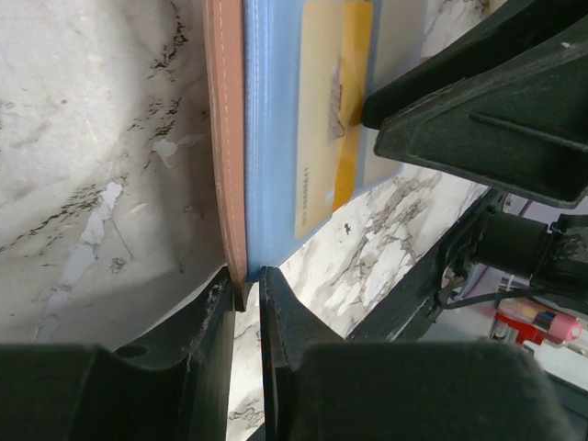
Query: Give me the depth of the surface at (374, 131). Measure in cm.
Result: 20.2 cm.
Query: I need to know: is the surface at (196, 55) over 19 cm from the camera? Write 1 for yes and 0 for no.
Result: 0
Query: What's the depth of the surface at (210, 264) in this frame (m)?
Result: 0.152 m.
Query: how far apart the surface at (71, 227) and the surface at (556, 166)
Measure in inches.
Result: 6.8 in.
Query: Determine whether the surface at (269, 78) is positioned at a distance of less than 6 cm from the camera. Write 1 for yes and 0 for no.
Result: 0
